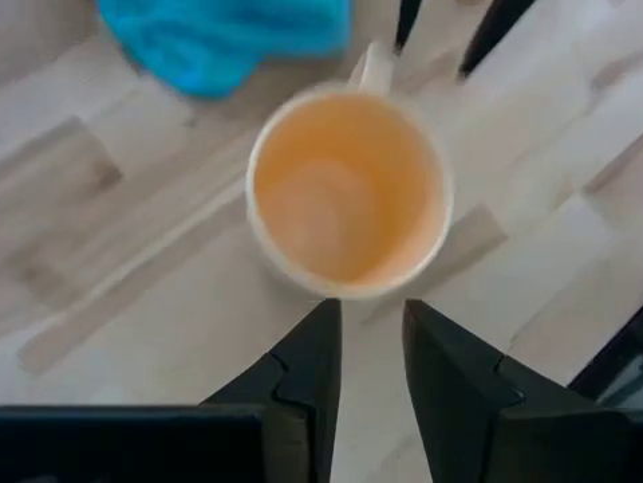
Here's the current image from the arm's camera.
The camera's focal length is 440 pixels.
(1) Quick one: in the image, is the mug located at (350, 185) down or up from the teal cloth located at (200, 40)?
Solution: down
(2) In the camera view, which way is the teal cloth located at (200, 40) from the mug located at (350, 185): left or right?
Solution: left
(3) Advancing 32 cm: do the gripper fingertips stop short of the teal cloth located at (200, 40)?
Solution: no
